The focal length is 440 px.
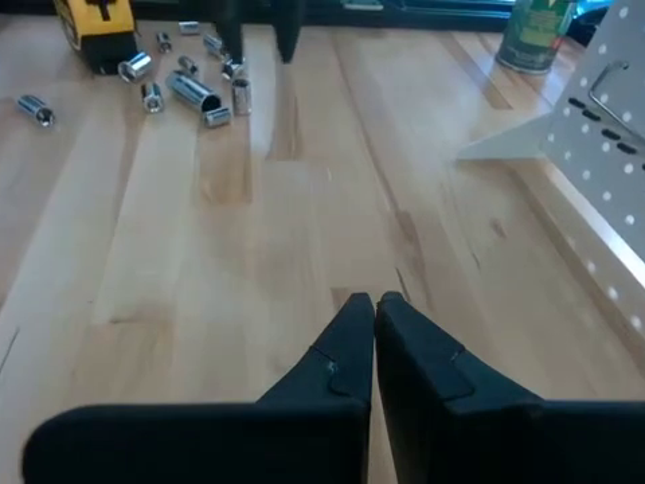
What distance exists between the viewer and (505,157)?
0.37 metres

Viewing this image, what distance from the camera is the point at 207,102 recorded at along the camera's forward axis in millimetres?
375

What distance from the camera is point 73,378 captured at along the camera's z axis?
0.22 meters

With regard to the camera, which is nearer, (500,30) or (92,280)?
(92,280)

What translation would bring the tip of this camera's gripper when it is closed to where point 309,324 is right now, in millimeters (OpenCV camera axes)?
(-24, 28, 136)

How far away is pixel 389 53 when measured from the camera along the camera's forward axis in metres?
0.51

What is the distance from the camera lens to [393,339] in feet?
0.27

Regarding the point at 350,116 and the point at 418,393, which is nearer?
the point at 418,393

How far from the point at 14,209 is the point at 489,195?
332mm

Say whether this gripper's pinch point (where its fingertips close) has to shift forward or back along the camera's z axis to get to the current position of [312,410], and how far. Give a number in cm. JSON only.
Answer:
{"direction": "back", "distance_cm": 7.3}

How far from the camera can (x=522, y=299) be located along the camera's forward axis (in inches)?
10.45

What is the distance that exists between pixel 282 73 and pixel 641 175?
1.096ft

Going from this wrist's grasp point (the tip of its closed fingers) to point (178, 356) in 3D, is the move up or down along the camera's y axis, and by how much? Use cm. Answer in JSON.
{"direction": "down", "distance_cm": 4.0}

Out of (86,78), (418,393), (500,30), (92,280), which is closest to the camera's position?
(418,393)

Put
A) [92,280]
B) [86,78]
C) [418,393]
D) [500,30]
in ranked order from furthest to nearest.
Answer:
[500,30] → [86,78] → [92,280] → [418,393]

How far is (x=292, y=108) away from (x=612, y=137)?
0.851 ft

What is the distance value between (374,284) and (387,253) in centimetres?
2.9

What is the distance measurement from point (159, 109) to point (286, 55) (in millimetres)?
125

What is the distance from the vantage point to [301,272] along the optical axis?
270 mm

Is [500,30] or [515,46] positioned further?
[500,30]

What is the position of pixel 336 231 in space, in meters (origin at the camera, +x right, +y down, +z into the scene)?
(0.010, -0.007, 0.297)

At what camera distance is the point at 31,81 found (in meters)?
0.40

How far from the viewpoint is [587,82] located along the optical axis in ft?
1.03

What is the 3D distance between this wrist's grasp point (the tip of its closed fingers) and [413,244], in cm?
19.0

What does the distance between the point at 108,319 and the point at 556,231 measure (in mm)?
298

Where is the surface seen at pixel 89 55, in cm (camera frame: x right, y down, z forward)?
(-21.2, -16.9, 40.8)

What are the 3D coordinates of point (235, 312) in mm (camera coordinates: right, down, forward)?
(-48, 39, 247)
